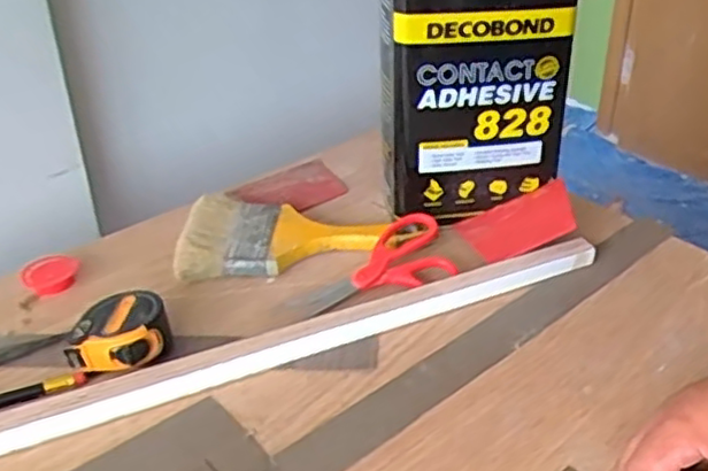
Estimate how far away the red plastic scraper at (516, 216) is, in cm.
68.9
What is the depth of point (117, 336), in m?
0.532
